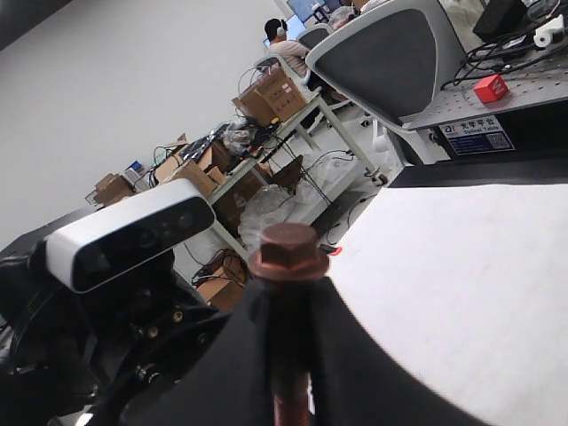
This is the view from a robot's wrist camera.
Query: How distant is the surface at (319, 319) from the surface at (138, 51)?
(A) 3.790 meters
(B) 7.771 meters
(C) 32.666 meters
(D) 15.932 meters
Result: A
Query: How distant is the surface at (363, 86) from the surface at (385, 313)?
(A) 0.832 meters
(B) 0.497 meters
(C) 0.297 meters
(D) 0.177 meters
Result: A
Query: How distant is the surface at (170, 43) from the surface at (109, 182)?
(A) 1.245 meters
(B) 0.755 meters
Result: A
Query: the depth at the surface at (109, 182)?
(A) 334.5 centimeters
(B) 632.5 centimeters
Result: A
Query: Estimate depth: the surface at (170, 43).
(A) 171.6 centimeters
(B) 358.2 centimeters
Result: B
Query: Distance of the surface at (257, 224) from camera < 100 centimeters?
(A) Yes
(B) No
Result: B
